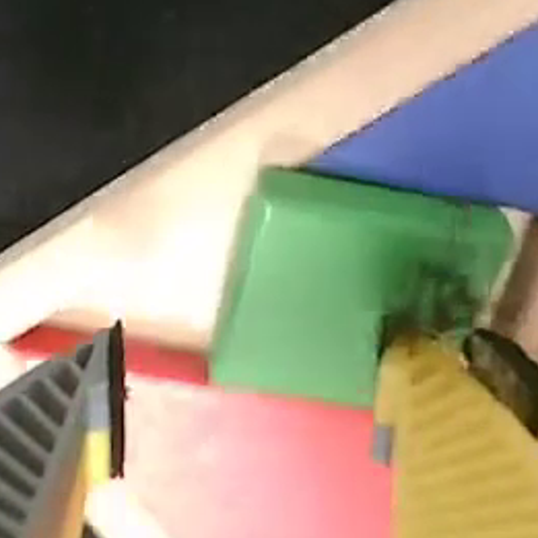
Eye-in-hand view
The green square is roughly 3.4 centimetres across.
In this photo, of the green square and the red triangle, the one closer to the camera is the green square.
